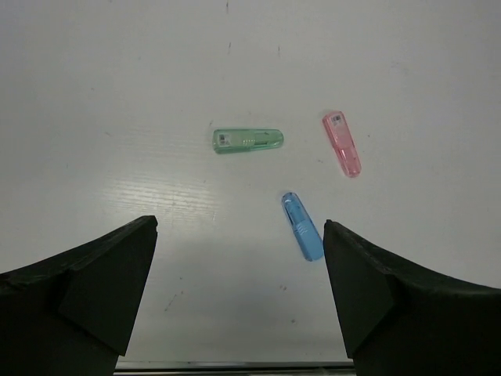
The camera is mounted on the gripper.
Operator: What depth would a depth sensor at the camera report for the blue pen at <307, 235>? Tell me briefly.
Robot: The blue pen at <307, 235> sits about 35.8 cm away.
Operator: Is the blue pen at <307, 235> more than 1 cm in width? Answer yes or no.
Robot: Yes.
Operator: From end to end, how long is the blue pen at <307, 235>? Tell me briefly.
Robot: Roughly 8.4 cm.
